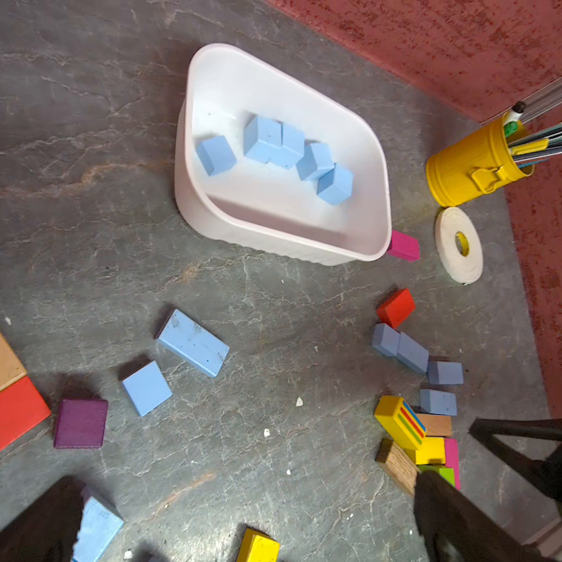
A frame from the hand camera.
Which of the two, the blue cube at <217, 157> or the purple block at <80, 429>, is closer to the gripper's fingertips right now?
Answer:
the purple block
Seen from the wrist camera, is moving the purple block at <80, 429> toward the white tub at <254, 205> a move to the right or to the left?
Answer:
right
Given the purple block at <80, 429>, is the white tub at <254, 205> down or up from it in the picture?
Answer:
up
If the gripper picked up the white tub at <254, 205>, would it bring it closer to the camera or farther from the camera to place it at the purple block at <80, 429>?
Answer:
closer
